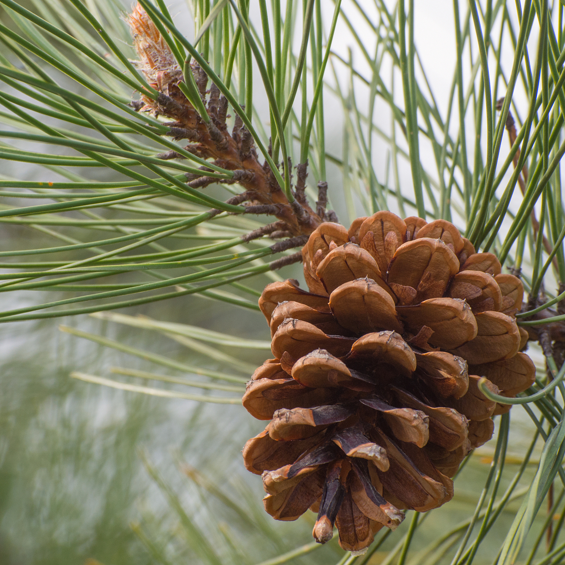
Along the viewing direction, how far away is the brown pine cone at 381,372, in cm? Close to 15.5 cm.
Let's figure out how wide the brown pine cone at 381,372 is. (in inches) Just about 1.9 in.
